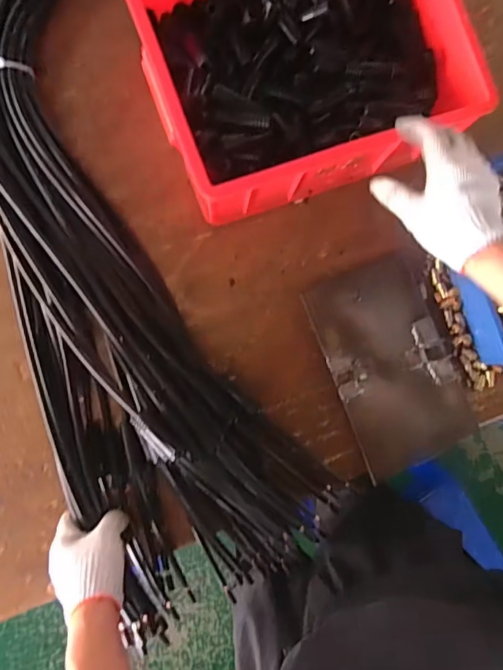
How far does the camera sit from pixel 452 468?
1.488m

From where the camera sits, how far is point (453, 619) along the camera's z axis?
13.73 inches

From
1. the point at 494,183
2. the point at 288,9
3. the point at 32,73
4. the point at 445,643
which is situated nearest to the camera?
the point at 445,643

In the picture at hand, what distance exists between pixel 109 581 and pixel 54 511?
0.503 ft

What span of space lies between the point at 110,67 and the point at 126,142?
0.114 meters

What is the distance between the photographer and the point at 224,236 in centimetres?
68.2

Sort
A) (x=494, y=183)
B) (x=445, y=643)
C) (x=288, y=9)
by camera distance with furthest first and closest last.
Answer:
1. (x=288, y=9)
2. (x=494, y=183)
3. (x=445, y=643)

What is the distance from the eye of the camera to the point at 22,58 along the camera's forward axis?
0.641 metres

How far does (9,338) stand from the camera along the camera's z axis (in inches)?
25.47

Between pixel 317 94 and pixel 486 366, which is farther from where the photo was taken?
pixel 486 366

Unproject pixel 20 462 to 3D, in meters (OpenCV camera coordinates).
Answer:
(-0.308, 0.170, 0.656)

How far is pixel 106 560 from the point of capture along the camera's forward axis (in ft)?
1.821

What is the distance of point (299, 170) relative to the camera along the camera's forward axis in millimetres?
611

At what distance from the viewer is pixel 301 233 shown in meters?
0.692

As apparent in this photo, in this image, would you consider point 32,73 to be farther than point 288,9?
Yes

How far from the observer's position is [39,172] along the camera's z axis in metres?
0.635

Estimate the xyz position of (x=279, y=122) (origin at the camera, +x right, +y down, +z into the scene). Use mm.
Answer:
(39, -281, 604)

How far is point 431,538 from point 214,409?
0.339 metres

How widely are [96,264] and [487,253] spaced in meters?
0.484

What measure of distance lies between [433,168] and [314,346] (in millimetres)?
304

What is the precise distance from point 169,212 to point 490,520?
1.469m

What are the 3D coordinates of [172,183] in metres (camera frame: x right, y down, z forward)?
(-0.114, -0.224, 0.687)
